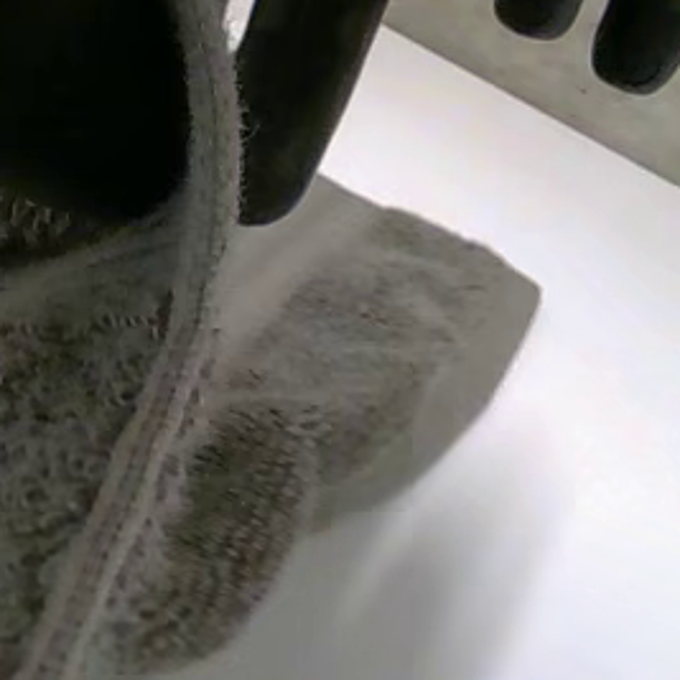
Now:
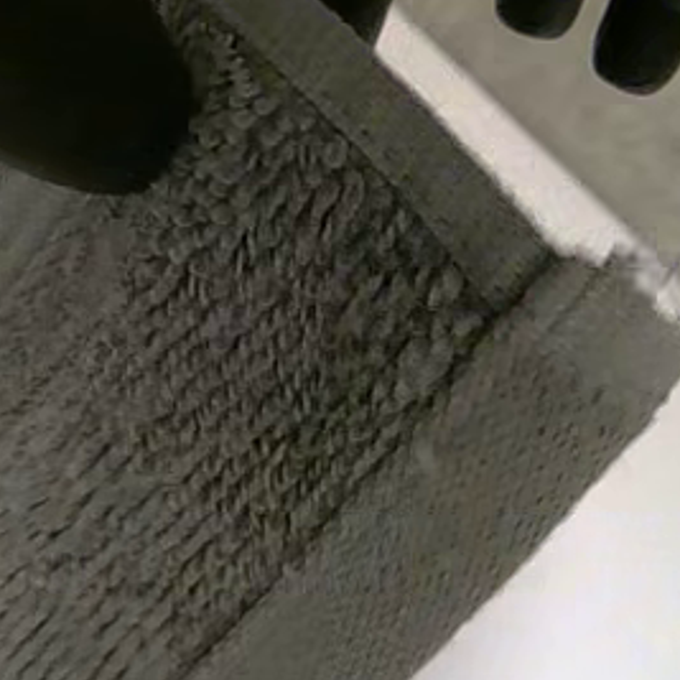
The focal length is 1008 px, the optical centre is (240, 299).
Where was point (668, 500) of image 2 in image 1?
out of view
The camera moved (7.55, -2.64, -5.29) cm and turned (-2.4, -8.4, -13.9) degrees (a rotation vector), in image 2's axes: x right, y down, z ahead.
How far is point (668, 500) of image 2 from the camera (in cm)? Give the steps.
Same point in image 1: out of view, so can't triangulate
Depth ~ 48.4 cm
